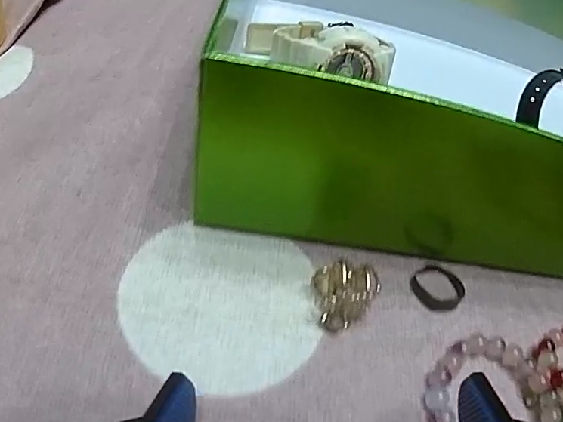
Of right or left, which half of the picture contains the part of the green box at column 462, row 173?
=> Right
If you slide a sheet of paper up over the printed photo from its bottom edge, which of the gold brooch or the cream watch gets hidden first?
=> The gold brooch
